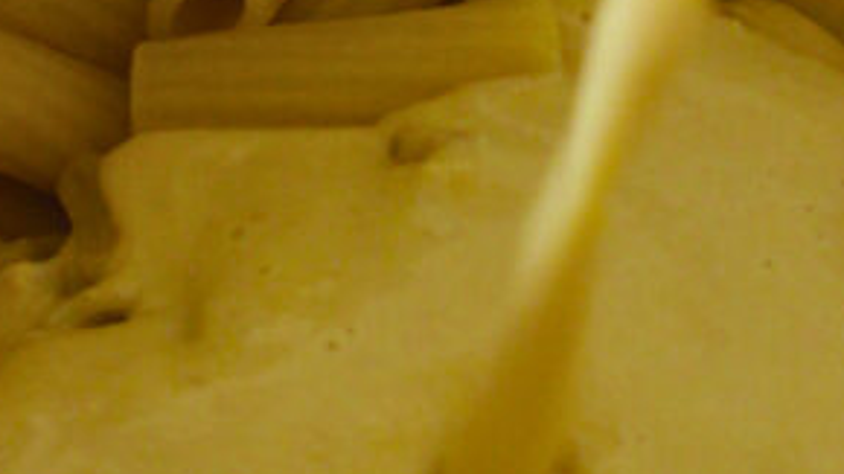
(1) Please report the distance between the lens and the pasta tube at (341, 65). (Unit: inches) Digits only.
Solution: 21.1
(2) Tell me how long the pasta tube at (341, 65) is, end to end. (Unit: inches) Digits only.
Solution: 1.8
